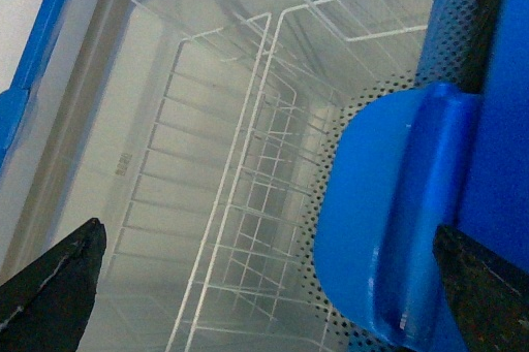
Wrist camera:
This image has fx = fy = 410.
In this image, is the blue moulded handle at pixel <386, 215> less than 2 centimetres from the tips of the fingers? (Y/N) N.
